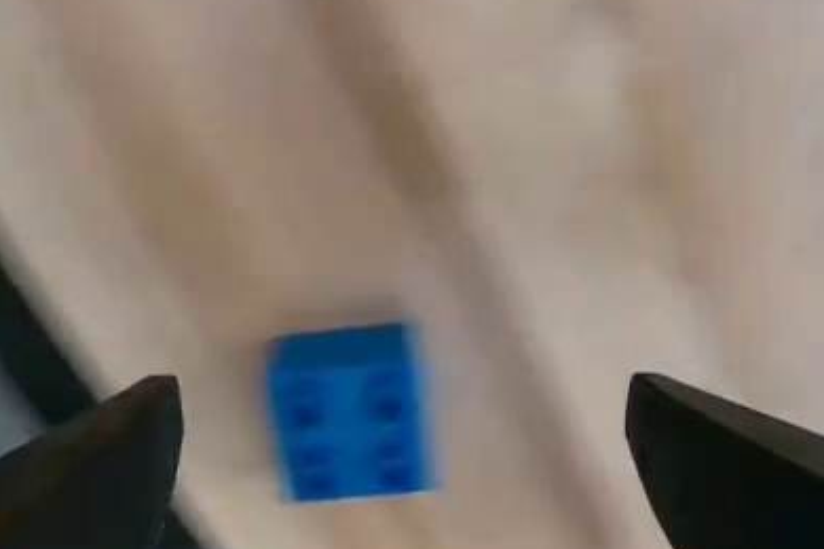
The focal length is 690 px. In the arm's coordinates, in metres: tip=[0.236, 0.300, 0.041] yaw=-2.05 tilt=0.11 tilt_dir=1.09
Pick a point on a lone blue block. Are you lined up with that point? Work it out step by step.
Lone blue block: pixel (349, 410)
Spot straight below the gripper: (417, 293)
Offset right in the picture ≈ -0.013 m
Offset up in the picture ≈ -0.018 m
Picture right, in the arm's axes = (cos(yaw), sin(yaw)) = (cos(-2.05), sin(-2.05)) = (-0.461, -0.887)
Picture up, in the arm's axes = (-sin(yaw), cos(yaw)) = (0.887, -0.461)
Move = offset right × picture right + offset up × picture up = -0.013 × (-0.461, -0.887) + (-0.018) × (0.887, -0.461) = (-0.010, 0.020) m
Goal = tip + move = (0.236, 0.300) + (-0.010, 0.020) = (0.226, 0.320) m
Length of the move = √((-0.010)² + 0.020²) = 0.022 m
Lined up (within 0.02 m)? 0.022 ≥ 0.02, so no
